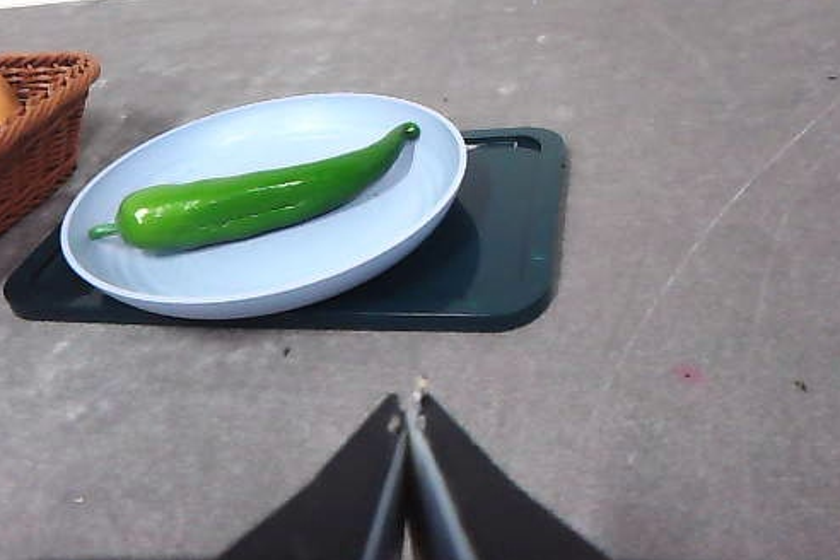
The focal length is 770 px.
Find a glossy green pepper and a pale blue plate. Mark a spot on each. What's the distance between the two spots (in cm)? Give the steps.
Glossy green pepper: at (217, 209), depth ≈ 36.8 cm
Pale blue plate: at (285, 268), depth ≈ 36.0 cm
Gap across the image ≈ 4.4 cm
Depth gap = 36.8 - 36.0 = 0.8 cm
Distance = √(gap across the image² + depth gap²) = √(4.4² + 0.8²) = 4.5 cm
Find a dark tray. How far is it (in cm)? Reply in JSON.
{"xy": [484, 272], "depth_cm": 34.2}
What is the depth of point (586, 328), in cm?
30.9
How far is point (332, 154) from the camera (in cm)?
43.2
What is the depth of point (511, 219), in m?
0.373
